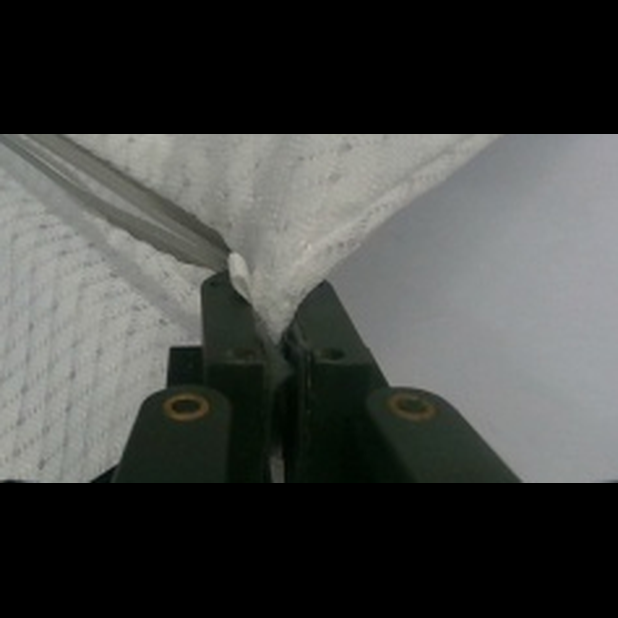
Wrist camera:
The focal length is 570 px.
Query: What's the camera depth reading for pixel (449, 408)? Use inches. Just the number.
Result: 3.0
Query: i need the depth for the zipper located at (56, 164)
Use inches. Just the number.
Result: 6.3
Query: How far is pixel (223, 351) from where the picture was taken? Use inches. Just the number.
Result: 3.2
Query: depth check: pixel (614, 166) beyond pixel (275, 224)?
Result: Yes.
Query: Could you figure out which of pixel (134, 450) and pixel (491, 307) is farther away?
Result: pixel (491, 307)
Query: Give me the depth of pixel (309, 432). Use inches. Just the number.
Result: 3.2
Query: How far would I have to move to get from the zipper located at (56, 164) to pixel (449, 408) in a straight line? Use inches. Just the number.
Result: 5.5
